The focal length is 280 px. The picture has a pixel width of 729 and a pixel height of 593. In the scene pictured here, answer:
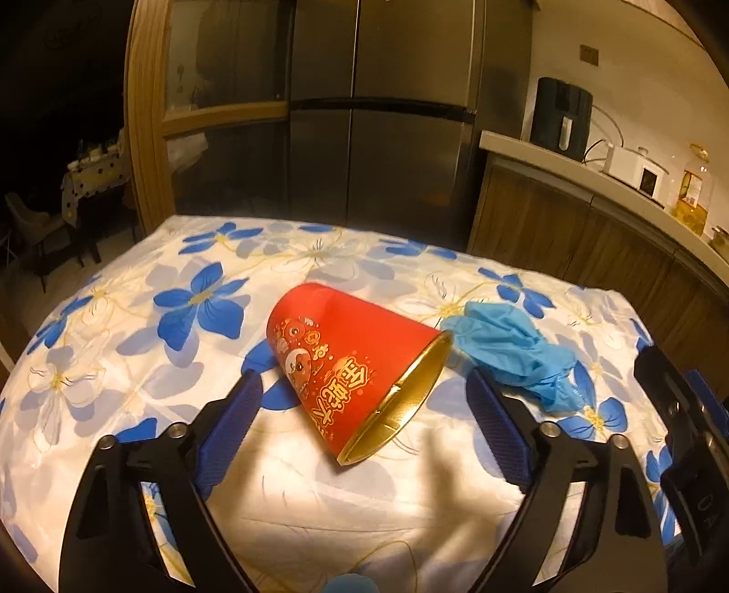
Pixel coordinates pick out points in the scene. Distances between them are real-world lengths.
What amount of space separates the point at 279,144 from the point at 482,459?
4.051 feet

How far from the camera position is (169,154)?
2.287ft

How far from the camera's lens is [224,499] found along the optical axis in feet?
0.324

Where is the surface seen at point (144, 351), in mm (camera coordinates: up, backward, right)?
(-39, -158, -159)

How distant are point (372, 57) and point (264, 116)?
0.505 meters

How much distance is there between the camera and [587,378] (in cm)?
17.5

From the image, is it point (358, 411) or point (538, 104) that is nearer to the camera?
point (358, 411)

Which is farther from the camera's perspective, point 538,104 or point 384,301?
point 538,104

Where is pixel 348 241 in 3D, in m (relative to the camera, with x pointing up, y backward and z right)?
(0.066, -0.321, -0.016)

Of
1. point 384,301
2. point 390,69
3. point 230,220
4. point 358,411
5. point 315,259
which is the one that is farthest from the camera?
point 390,69

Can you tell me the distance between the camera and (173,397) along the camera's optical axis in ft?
0.450

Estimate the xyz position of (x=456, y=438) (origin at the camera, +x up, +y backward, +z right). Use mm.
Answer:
(-78, -138, 53)

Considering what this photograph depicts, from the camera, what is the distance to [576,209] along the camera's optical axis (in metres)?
0.545

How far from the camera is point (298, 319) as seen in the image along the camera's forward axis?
141 millimetres

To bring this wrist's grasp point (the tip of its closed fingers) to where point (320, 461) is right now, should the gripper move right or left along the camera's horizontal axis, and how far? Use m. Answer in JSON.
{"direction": "left", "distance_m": 0.021}

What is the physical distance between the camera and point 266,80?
84.5 cm

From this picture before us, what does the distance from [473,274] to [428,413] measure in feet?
0.593

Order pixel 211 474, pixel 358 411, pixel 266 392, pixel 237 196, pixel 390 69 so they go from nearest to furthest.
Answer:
pixel 211 474, pixel 358 411, pixel 266 392, pixel 390 69, pixel 237 196

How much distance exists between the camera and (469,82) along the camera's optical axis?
1.557 ft

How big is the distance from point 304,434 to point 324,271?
0.161m

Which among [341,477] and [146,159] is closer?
[341,477]

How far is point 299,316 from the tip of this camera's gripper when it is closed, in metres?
0.043

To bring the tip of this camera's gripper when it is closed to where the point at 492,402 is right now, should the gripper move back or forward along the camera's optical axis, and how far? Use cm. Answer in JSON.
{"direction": "back", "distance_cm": 4.6}

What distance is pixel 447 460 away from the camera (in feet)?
0.418

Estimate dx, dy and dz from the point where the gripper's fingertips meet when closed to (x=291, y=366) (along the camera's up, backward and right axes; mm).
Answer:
(2, -2, -35)

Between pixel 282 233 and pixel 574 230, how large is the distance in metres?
0.708

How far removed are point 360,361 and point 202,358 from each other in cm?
11.9
